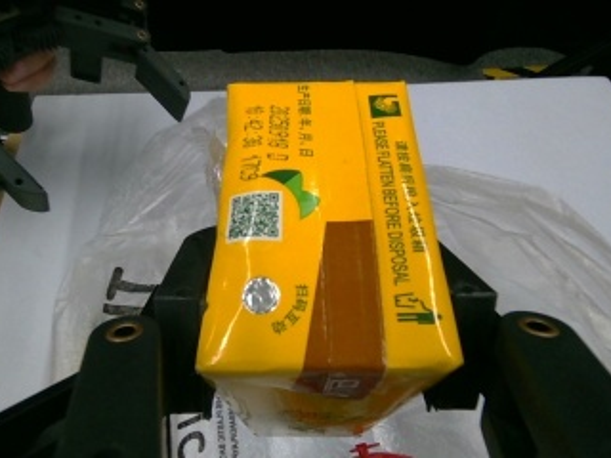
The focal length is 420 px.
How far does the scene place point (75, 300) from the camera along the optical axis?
0.197 m

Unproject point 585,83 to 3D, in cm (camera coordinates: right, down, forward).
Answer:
(24.7, -13.0, 38.8)

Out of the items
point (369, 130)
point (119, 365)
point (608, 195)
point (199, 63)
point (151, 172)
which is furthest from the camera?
point (199, 63)

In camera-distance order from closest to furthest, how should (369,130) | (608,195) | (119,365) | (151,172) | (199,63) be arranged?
1. (119,365)
2. (369,130)
3. (151,172)
4. (608,195)
5. (199,63)

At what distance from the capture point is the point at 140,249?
0.744ft

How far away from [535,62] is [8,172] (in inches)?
56.21

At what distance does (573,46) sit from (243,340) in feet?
4.889

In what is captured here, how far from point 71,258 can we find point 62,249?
0.011 meters

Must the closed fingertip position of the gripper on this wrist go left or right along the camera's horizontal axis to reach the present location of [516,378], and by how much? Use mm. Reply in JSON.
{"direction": "right", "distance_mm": 32}

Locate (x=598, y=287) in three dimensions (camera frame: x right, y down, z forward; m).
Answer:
(0.110, 0.022, 0.165)

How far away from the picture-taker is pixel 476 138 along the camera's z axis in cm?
34.3

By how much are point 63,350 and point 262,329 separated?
161 millimetres

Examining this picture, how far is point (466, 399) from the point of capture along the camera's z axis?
0.083 metres

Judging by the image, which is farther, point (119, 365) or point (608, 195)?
point (608, 195)

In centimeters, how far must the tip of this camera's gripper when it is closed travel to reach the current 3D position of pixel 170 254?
14.3

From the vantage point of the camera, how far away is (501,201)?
17.9 centimetres

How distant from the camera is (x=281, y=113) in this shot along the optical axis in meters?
0.087

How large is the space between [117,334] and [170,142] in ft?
0.581

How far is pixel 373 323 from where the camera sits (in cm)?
6.9

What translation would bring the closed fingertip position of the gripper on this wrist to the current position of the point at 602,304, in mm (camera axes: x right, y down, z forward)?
(115, 23, 57)

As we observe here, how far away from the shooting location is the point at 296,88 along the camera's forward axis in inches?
3.55

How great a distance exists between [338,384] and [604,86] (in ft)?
1.422

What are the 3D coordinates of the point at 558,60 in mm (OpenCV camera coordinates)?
(718, -482, 1237)

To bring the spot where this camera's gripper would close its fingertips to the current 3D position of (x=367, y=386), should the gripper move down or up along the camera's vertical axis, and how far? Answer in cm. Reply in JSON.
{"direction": "down", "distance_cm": 2.1}

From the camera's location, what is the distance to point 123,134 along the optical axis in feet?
1.037

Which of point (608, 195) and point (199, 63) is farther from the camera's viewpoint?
point (199, 63)

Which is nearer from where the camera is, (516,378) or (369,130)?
(516,378)
